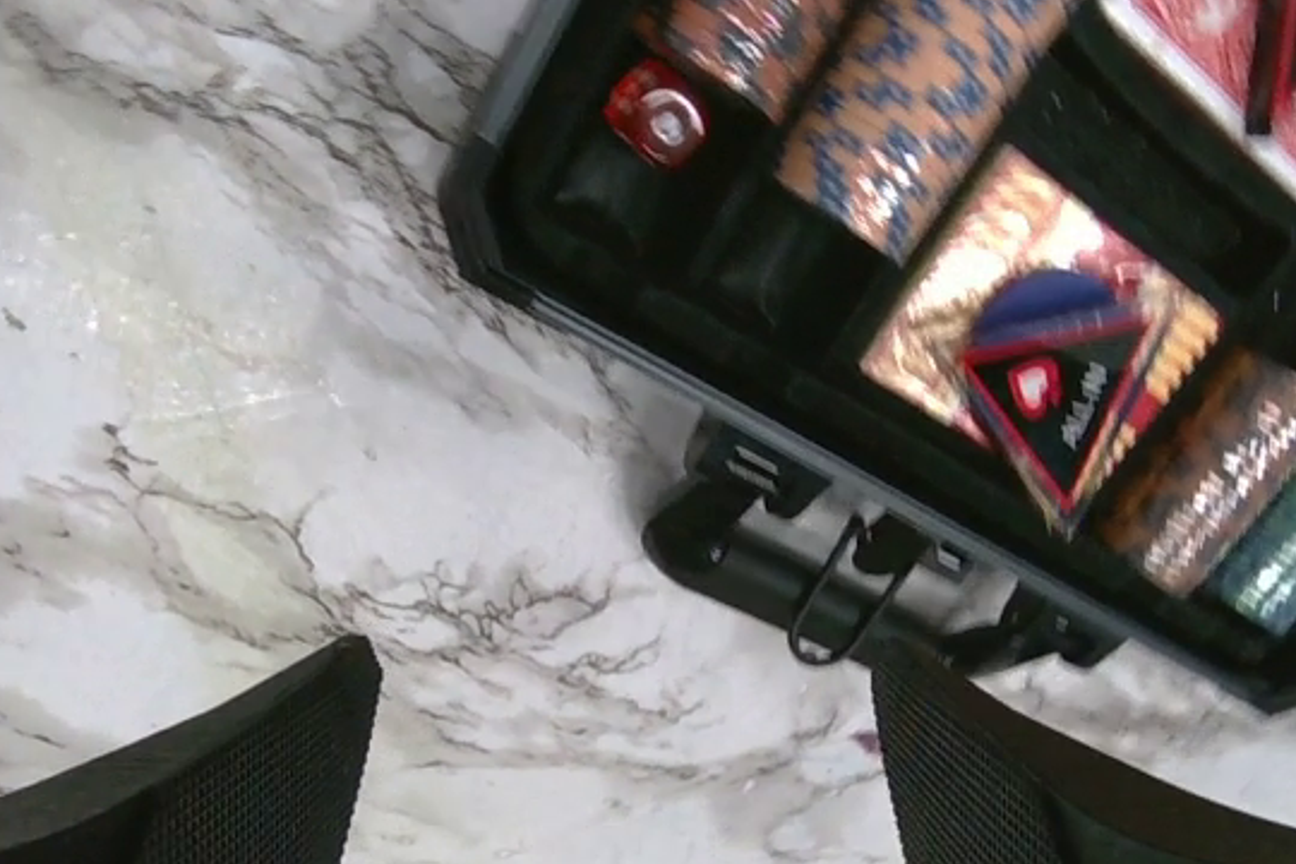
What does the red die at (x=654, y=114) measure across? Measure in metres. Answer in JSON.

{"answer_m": 0.022}

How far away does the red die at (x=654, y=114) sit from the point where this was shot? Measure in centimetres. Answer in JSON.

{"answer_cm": 21.4}

